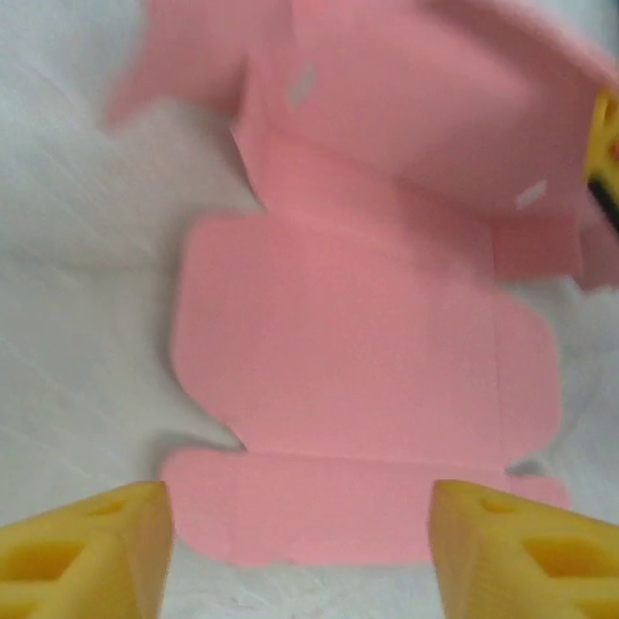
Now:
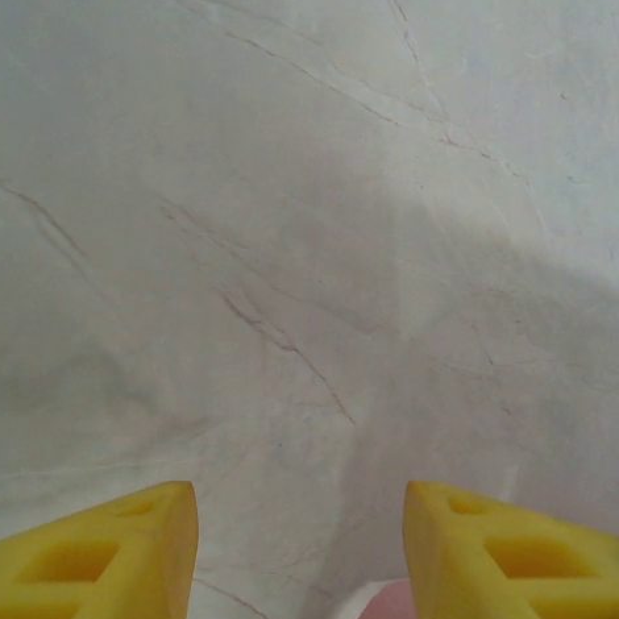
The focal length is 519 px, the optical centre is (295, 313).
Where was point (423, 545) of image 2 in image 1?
on the gripper
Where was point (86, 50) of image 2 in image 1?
out of view
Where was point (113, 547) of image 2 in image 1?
on the gripper
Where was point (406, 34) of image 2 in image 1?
out of view
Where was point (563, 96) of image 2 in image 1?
out of view
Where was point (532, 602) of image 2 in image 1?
on the gripper
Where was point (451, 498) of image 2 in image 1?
on the gripper
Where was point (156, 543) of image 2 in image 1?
on the gripper
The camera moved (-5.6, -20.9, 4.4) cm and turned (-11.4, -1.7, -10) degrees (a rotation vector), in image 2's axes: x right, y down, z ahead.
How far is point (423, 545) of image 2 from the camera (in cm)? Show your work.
In image 1: it moves with the camera, so can't triangulate
Estimated depth: about 8.0 cm
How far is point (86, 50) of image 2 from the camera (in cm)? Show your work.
In image 1: out of view, so can't triangulate
Estimated depth: about 10.6 cm
